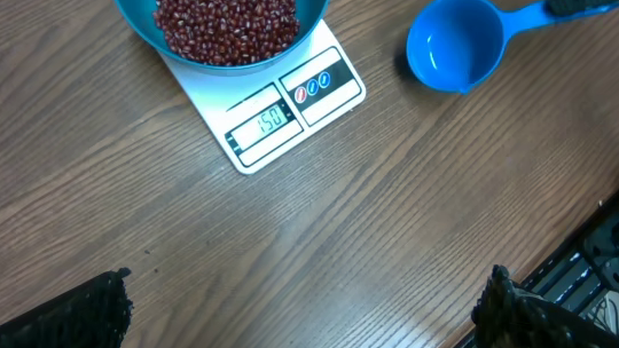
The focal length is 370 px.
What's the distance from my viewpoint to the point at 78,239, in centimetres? 33.5 centimetres
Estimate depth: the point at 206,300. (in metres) 0.349 metres
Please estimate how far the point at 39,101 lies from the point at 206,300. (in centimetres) 24.1 centimetres
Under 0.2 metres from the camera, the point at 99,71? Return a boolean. False
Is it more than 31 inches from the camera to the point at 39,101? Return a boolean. False
